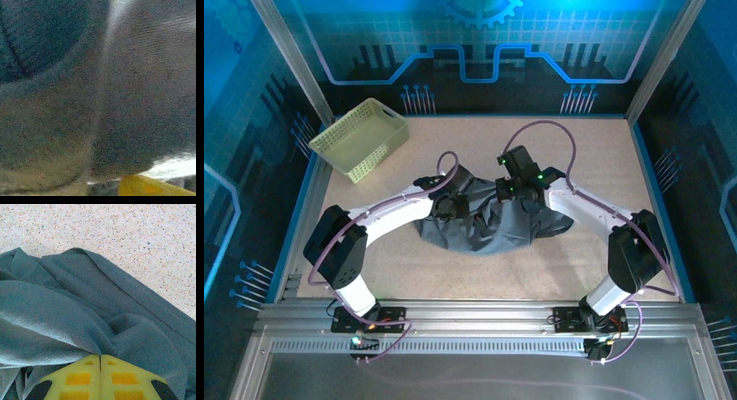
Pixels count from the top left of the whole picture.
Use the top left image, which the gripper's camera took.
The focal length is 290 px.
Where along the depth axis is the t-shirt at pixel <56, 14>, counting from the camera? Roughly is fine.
About 61mm

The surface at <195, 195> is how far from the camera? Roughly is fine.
About 77mm

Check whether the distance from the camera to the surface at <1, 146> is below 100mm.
Yes

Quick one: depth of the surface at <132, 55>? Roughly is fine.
About 73mm

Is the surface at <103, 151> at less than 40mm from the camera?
No

